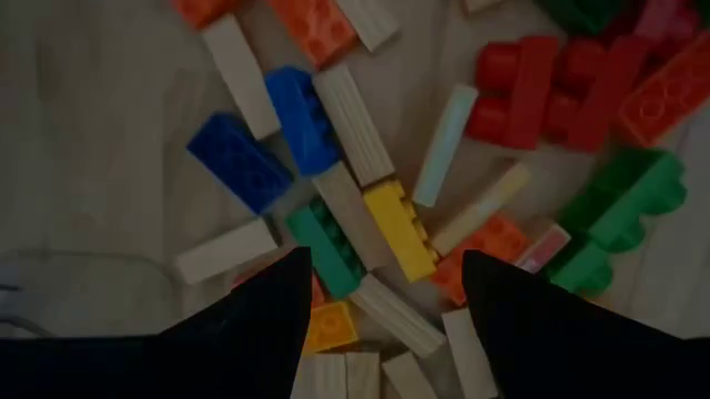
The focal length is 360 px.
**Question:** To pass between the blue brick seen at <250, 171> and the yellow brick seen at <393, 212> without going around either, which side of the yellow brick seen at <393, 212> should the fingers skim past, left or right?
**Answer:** Left.

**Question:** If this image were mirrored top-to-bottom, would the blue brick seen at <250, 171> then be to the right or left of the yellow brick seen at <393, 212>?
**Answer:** Left.

